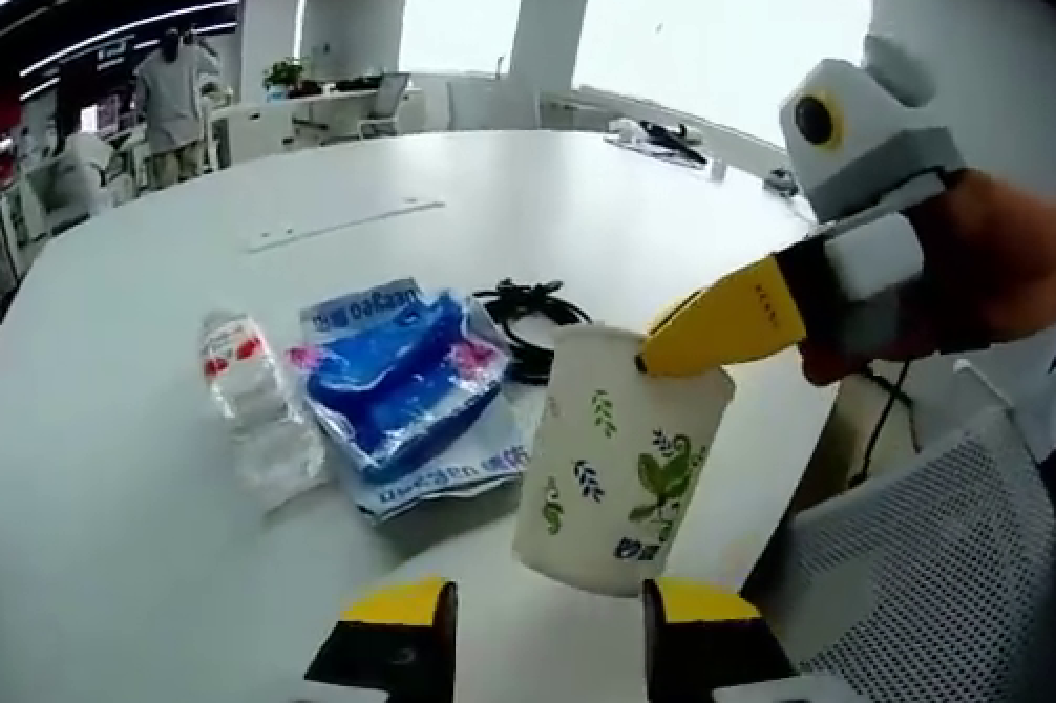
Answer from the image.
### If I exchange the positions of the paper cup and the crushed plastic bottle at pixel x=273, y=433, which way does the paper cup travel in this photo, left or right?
left

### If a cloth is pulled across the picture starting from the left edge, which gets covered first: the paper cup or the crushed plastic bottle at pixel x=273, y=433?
the crushed plastic bottle

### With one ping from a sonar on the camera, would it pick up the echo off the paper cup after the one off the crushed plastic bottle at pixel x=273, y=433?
no

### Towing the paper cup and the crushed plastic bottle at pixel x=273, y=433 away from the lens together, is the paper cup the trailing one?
yes

